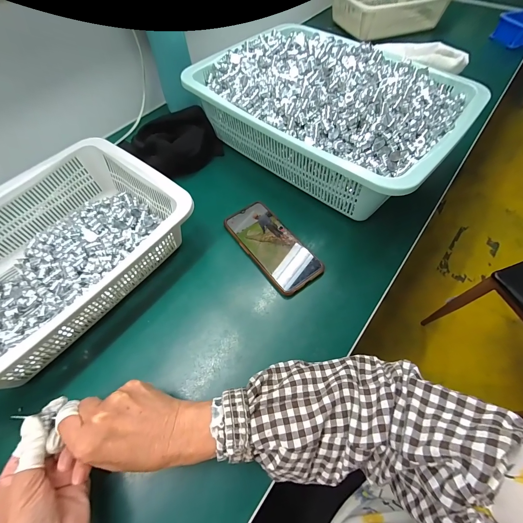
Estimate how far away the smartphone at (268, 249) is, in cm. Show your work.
Opposite edges: (242, 209), (306, 284)
Physical size across the line of sight: about 15.1 cm
Apparent size = sqrt((306 - 242)^2 + (284 - 209)^2) = 99 px
Focal length: about 270 px
Depth = focal length * physical size / apparent size = 270 * 15.1 / 99 = 41.2 cm
